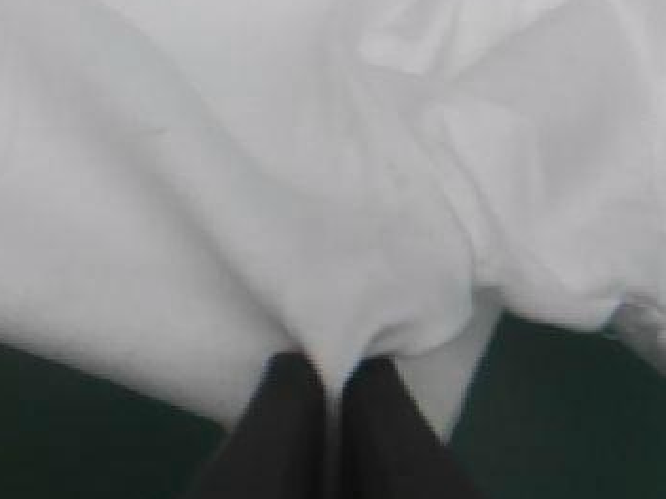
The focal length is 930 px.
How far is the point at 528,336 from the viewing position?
25.9cm

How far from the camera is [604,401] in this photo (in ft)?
0.833

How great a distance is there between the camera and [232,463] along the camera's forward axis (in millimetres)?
91

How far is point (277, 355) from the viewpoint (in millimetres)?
118

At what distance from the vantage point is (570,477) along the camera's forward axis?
10.13 inches

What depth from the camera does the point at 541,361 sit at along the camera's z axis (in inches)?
10.16

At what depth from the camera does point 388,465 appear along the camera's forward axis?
0.091m
